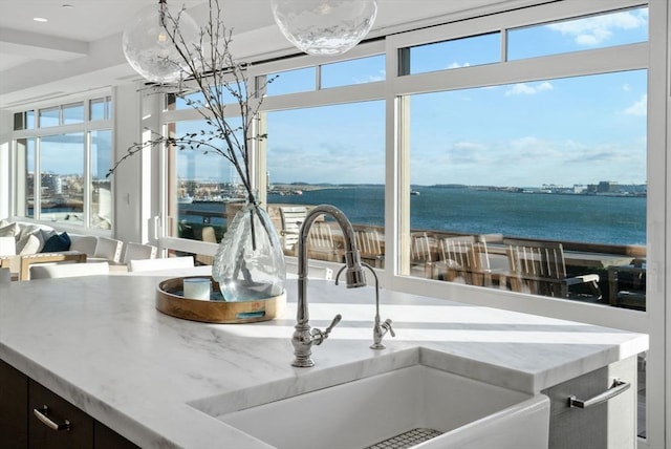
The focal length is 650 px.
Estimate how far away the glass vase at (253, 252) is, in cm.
208.6
